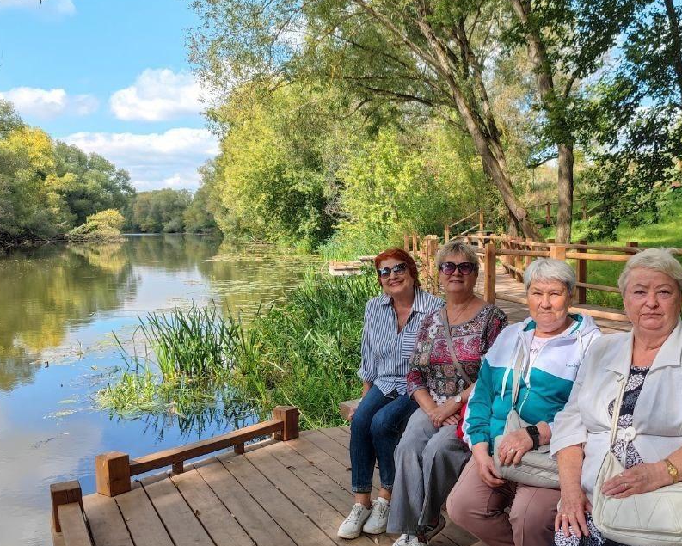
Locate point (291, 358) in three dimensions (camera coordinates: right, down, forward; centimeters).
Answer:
(-59, 104, 914)

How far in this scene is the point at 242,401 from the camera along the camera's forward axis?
8.77 metres

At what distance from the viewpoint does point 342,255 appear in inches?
1093

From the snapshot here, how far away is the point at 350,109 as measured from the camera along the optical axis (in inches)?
748

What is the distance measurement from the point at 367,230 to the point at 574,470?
23.8m

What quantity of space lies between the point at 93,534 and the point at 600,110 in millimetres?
8630

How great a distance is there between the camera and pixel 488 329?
3242mm

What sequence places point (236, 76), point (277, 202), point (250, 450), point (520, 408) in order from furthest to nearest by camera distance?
point (277, 202) → point (236, 76) → point (250, 450) → point (520, 408)

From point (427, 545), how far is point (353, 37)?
14.4m

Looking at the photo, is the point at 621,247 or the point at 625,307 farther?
the point at 621,247

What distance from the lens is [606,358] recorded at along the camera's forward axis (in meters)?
2.32

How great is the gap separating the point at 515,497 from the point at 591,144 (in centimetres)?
928

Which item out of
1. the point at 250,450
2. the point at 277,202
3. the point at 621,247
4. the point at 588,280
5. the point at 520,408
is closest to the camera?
the point at 520,408

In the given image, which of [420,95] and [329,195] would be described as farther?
[329,195]

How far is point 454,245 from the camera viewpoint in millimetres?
3273

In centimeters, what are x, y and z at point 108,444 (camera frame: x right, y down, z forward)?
(-240, 178, 793)

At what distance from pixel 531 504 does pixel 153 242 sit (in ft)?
240

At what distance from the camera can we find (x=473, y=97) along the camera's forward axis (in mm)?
14948

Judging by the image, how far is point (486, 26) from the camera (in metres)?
19.4

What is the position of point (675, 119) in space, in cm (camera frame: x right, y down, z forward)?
(442, -203, 998)

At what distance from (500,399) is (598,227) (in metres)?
8.84

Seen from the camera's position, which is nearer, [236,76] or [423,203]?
[236,76]

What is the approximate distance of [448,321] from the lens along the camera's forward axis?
3.34m
